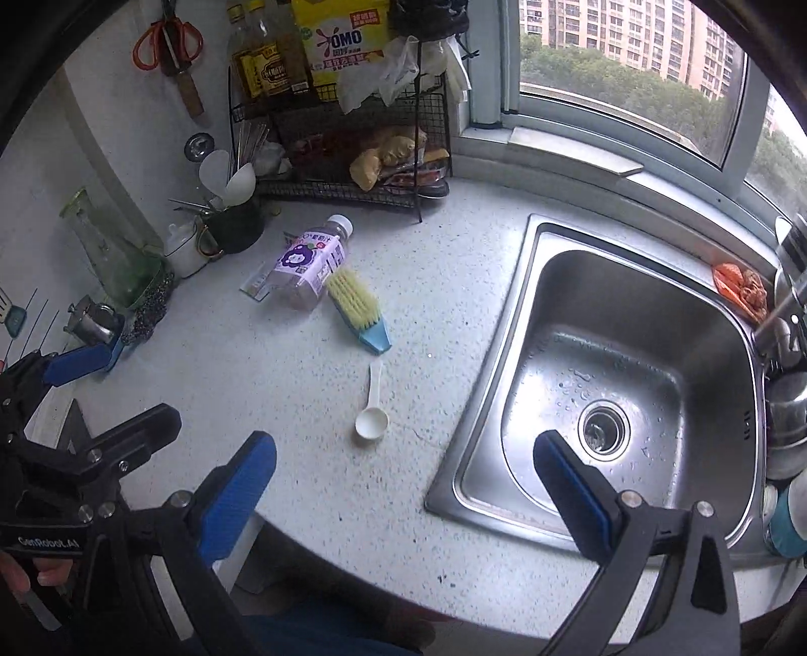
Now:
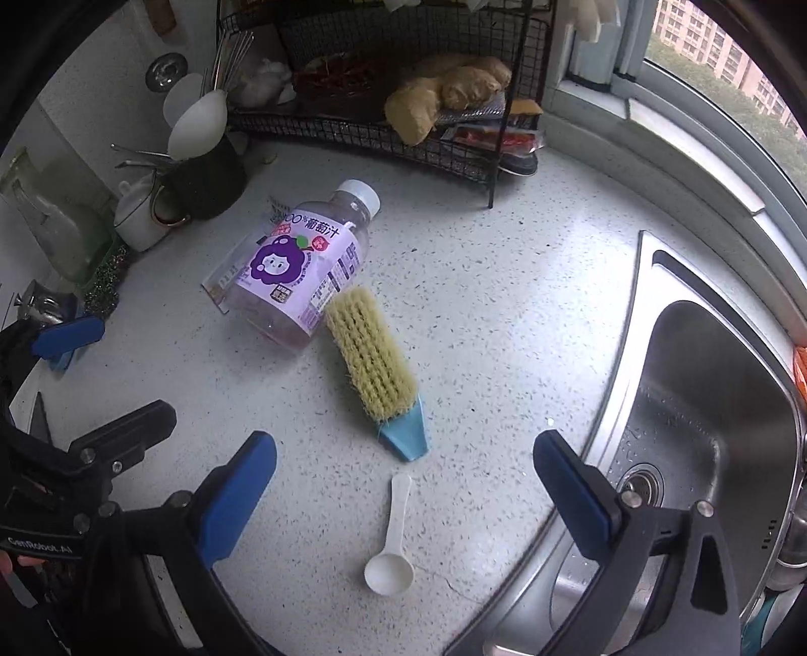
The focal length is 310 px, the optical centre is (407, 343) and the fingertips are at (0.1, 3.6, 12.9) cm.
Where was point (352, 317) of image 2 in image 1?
[341, 281]
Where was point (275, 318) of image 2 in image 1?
[298, 283]
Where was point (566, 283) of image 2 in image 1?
[470, 252]
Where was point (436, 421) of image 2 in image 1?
[394, 331]
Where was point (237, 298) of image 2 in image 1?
[275, 278]
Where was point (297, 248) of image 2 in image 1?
[308, 249]
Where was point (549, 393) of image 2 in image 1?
[463, 309]
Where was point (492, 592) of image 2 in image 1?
[449, 438]
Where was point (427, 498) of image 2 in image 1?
[393, 374]
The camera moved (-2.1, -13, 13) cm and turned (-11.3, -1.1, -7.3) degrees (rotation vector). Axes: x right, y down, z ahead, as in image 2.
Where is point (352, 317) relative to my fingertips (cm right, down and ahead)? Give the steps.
Same point in image 1: (341, 281)
Lens distortion: small
Corrected for the turn = (341, 281) rotated by (11.3, 1.1, 7.3) degrees = (356, 206)
Shift in y = 206 - 317 = -111 px
Pixels from centre = 206 - 343 = -137 px
Depth = (focal length * move down - pixels from centre * move ahead) / shift = (310 * (-13) - (-137) * 13) / (-111) = (-4030 - (-1781)) / (-111) = -2249 / (-111) = 20.3 cm
Right of the camera = (x - centre x) * depth / focal length = (352 - 407) * 20.3 / 310 = -3.6 cm
Down from the camera = (y - centre y) * depth / focal length = (317 - 343) * 20.3 / 310 = -1.7 cm
Offset = (right, down, depth) - fingertips = (-3.6, -1.7, 20.3) - (0.1, 3.6, 12.9) = (-3.7, -5.3, 7.4) cm
Between the fingers? no
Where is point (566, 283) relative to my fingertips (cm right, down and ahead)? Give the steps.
Same point in image 1: (470, 252)
Lens distortion: noticeable, but triangulation still works here
Corrected for the turn = (470, 252) rotated by (11.3, 1.1, 7.3) degrees = (498, 190)
Shift in y = 190 - 283 = -93 px
Pixels from centre = 190 - 343 = -153 px
Depth = (focal length * move down - pixels from centre * move ahead) / shift = (310 * (-13) - (-153) * 13) / (-93) = (-4030 - (-1989)) / (-93) = -2041 / (-93) = 21.9 cm
Right of the camera ~ 12.5 cm
Down from the camera ~ -4.7 cm
Offset = (right, down, depth) - fingertips = (12.5, -4.7, 21.9) - (0.1, 3.6, 12.9) = (12.4, -8.3, 9.0) cm
Between the fingers? no
